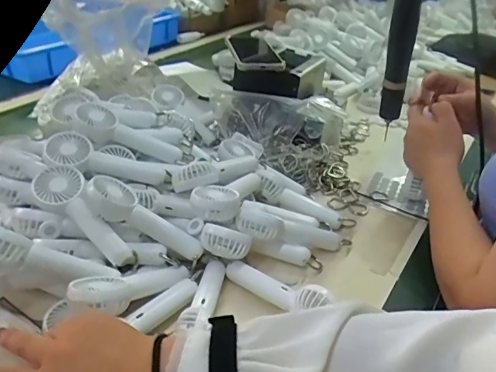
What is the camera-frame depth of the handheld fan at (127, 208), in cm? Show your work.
Opposite edges: (89, 180), (196, 260)
Actual size across the line of sight ~ 15.4 cm
Size in pixels = sqrt((196 - 89)**2 + (260 - 180)**2) = 134 px
Focal length ~ 450 px
Depth = focal length * actual size / size in pixels = 450 * 15.4 / 134 = 51.7 cm
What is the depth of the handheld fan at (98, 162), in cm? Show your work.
Opposite edges: (44, 143), (172, 170)
Actual size across the line of sight ~ 16.8 cm
Size in pixels = sqrt((172 - 44)**2 + (170 - 143)**2) = 131 px
Depth = focal length * actual size / size in pixels = 450 * 16.8 / 131 = 57.7 cm
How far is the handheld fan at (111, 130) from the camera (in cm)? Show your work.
Opposite edges: (75, 109), (174, 163)
Actual size across the line of sight ~ 15.2 cm
Size in pixels = sqrt((174 - 75)**2 + (163 - 109)**2) = 113 px
Depth = focal length * actual size / size in pixels = 450 * 15.2 / 113 = 60.5 cm
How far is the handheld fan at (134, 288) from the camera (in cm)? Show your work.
Opposite edges: (66, 291), (189, 276)
Actual size across the line of sight ~ 13.0 cm
Size in pixels = sqrt((189 - 66)**2 + (291 - 276)**2) = 124 px
Depth = focal length * actual size / size in pixels = 450 * 13.0 / 124 = 47.2 cm
